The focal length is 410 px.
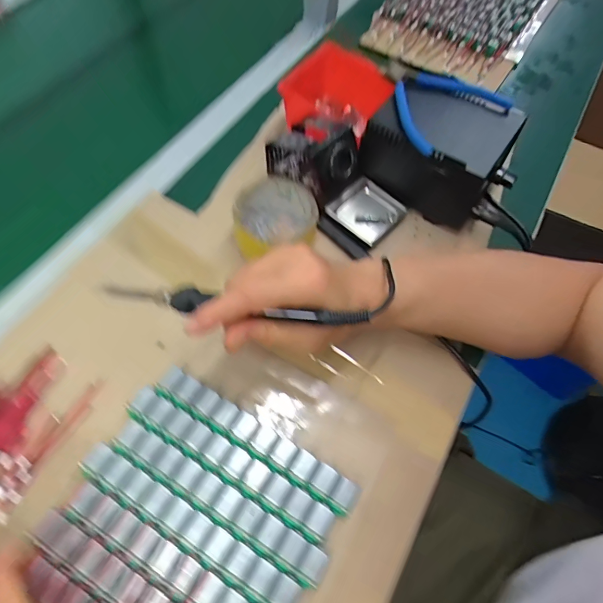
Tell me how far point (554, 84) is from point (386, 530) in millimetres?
651

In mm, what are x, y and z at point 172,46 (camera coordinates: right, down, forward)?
(-223, -443, 713)

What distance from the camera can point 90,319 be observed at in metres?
0.396

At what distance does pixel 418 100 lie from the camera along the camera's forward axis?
480 mm

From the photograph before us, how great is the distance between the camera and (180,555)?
30.5 cm

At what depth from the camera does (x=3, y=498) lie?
0.325m

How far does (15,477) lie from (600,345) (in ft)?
1.668

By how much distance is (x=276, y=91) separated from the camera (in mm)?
478

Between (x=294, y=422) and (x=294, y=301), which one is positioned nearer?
(x=294, y=301)

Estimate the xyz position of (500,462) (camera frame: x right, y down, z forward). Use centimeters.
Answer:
(53.6, 43.2, 110.6)

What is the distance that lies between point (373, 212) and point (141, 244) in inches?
10.33

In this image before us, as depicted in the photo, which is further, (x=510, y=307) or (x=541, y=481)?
(x=541, y=481)

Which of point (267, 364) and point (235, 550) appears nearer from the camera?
point (235, 550)

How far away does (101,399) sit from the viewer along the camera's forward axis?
36.8 centimetres

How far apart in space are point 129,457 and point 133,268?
0.189m

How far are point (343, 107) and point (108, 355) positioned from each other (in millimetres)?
429

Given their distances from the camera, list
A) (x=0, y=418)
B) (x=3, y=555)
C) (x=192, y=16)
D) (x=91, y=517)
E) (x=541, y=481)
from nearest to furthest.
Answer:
(x=3, y=555), (x=91, y=517), (x=0, y=418), (x=192, y=16), (x=541, y=481)

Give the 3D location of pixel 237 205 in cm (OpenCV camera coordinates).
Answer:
(-6.6, -9.9, 42.2)

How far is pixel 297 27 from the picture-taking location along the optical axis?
2.050ft

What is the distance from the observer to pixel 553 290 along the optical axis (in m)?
0.380

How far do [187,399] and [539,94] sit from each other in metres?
0.663

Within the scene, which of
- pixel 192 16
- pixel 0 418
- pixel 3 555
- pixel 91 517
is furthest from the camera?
pixel 192 16

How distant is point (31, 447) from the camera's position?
343 millimetres
